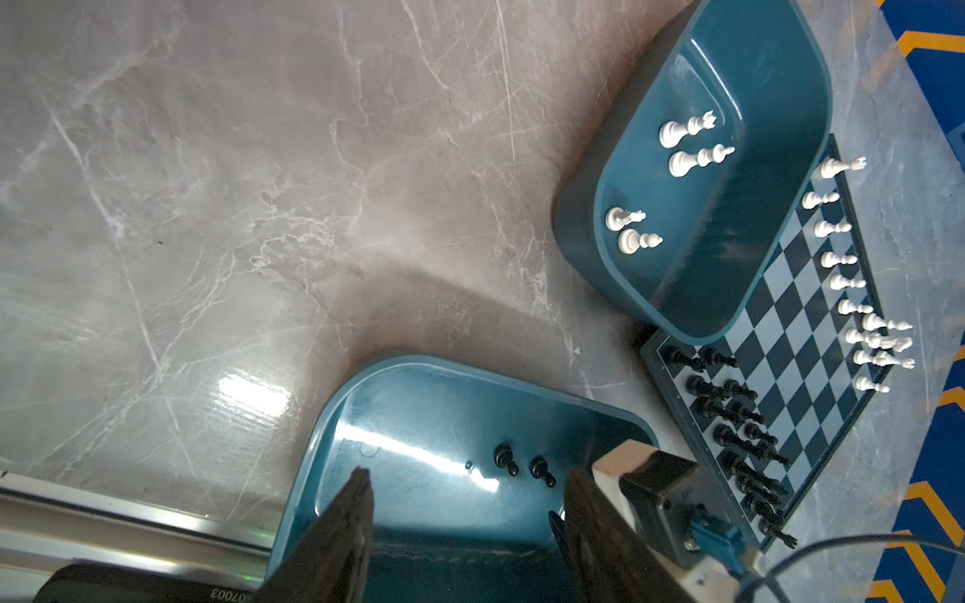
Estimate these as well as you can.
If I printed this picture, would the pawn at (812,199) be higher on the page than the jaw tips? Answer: yes
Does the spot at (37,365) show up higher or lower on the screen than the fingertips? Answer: higher
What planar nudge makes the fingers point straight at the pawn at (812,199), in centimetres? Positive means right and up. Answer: [35.0, 1.6]
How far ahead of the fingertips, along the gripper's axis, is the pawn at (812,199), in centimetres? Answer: 27.9
